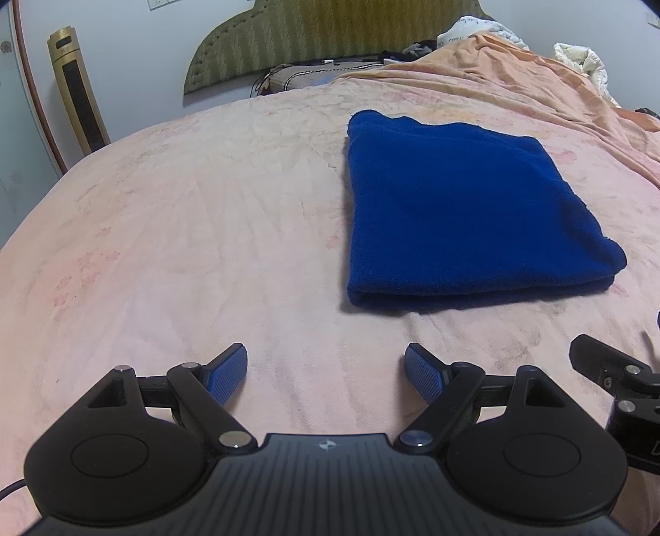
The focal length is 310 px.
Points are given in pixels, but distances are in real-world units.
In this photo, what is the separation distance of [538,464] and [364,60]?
1554 mm

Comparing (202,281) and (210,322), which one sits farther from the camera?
(202,281)

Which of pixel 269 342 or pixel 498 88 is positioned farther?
pixel 498 88

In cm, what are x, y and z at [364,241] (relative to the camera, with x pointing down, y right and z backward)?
(-1.9, 2.3, -18.3)

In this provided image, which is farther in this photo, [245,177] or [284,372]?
[245,177]

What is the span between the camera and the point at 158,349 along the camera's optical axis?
0.569 feet

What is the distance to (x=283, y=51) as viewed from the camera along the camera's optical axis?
1.164 metres

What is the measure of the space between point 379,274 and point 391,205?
0.061 meters

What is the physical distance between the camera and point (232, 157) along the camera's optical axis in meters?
0.373

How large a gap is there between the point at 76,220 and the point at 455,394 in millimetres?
475

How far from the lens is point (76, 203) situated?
14.75 inches

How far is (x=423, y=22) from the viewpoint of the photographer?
1.233m

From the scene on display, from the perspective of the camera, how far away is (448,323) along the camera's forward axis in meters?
0.166

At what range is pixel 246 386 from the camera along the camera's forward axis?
5.96 inches

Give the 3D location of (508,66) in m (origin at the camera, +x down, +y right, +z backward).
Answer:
(-0.518, 0.455, -0.537)

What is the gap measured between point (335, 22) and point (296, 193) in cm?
142.3

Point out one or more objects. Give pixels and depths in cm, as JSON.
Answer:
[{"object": "pink bed sheet", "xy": [206, 231], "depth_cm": 25.8}, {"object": "dark blue knitted garment", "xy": [462, 206], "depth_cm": 20.2}]

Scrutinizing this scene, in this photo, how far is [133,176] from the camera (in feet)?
1.285
